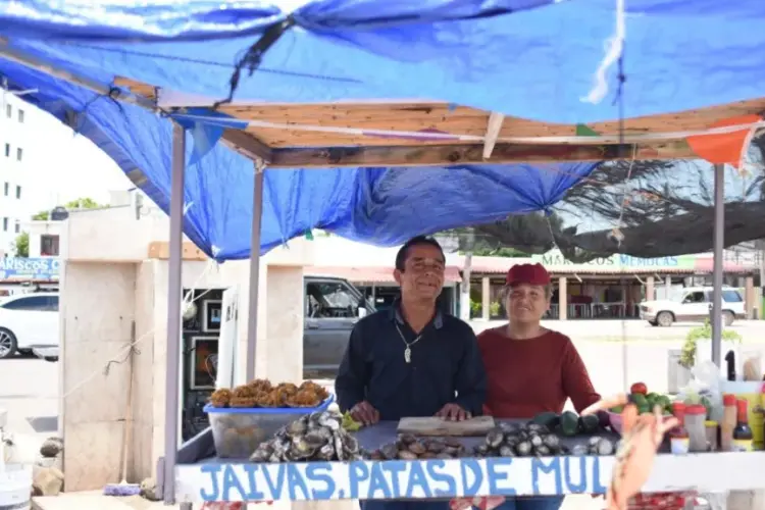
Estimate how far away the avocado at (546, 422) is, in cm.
310.7
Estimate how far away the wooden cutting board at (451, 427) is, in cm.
305.5
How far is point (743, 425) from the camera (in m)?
2.697
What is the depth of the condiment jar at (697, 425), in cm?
269.9
